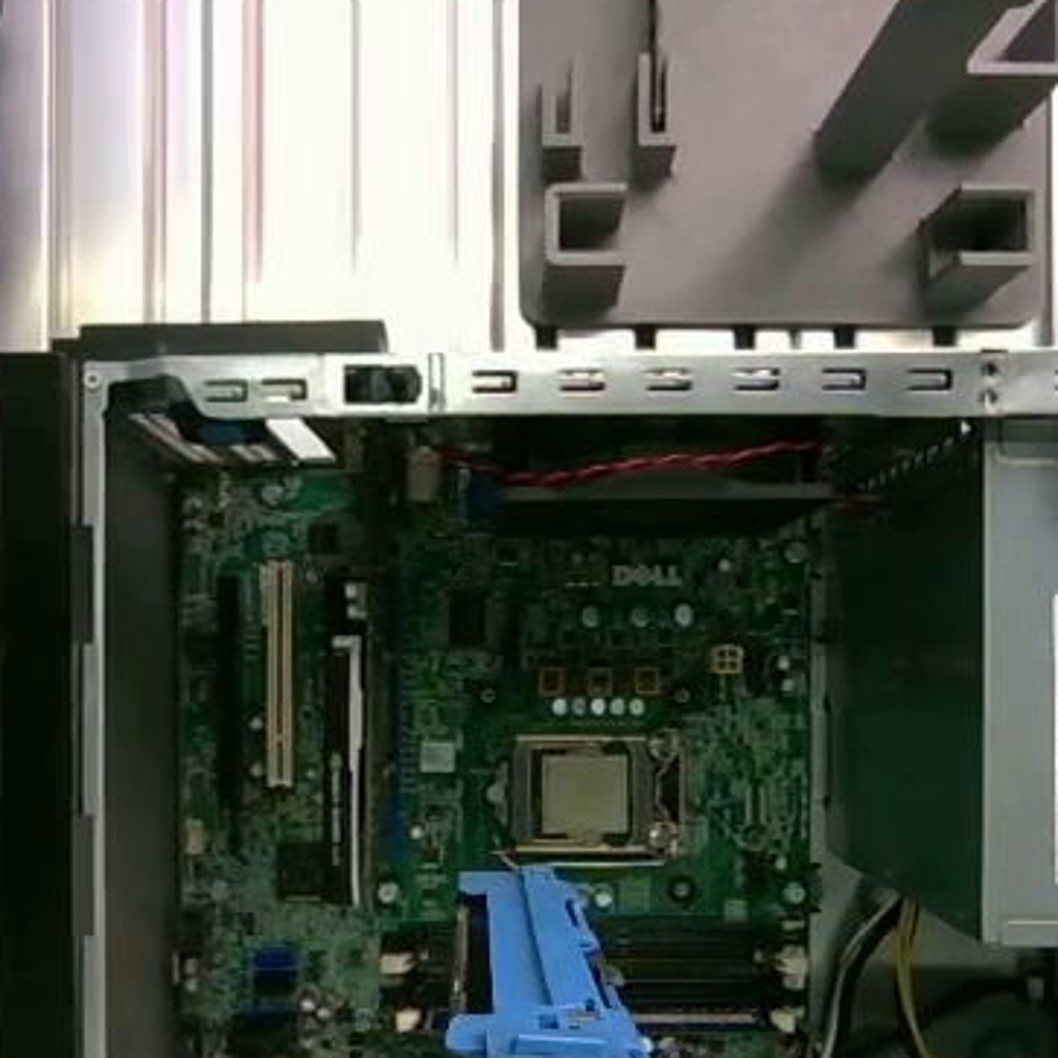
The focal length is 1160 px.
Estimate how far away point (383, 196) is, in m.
0.46
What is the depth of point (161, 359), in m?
0.29
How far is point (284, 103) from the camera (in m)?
0.46
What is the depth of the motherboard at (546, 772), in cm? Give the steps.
Actual size ≈ 24.3 cm
Edge pixels: (182, 772), (811, 772)
Size in pixels = 811 − 182 = 629 px
Depth = focal length × actual size / size in pixels = 1160 × 24.3 / 629 = 44.8 cm
